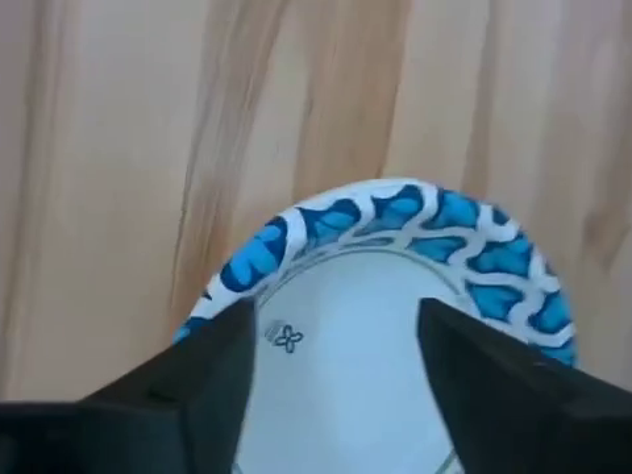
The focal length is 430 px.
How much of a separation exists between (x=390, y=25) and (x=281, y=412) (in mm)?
191

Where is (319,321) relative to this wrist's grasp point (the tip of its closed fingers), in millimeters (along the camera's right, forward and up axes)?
(-5, 85, -19)

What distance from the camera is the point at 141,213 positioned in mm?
174

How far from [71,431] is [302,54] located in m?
0.188

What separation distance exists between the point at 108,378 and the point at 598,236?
0.972 ft

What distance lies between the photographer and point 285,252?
0.144 meters

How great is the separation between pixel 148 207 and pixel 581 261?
26.5cm

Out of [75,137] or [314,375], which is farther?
[314,375]

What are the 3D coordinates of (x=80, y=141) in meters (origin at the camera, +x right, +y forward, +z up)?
(-0.092, 0.163, 0.037)

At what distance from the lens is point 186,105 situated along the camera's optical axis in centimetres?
17.7

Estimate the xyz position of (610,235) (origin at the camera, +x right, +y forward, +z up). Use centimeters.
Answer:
(19.4, 28.7, 0.1)

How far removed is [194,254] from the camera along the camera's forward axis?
0.185m

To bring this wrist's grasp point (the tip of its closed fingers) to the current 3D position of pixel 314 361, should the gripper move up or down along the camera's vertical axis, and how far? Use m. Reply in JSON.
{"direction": "down", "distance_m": 0.038}

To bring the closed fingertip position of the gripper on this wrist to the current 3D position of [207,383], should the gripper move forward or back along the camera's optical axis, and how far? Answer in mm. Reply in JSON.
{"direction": "back", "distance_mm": 43}

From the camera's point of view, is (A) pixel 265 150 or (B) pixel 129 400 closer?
(B) pixel 129 400

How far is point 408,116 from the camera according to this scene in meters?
0.219

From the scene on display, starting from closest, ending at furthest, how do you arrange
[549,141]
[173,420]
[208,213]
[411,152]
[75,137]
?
[173,420], [75,137], [208,213], [411,152], [549,141]

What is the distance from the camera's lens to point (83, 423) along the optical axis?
3.6 centimetres

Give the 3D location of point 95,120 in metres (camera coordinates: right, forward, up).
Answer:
(-0.087, 0.164, 0.046)

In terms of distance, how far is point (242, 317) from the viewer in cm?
9.2

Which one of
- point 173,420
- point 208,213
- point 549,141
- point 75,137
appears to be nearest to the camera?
point 173,420

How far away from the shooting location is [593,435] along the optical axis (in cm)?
5.2

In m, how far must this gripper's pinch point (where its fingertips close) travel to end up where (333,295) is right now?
0.084

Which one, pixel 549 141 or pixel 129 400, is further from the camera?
pixel 549 141

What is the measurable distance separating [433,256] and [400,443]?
100mm

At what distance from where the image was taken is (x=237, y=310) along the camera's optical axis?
0.317 feet

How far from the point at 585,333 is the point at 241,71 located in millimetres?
271
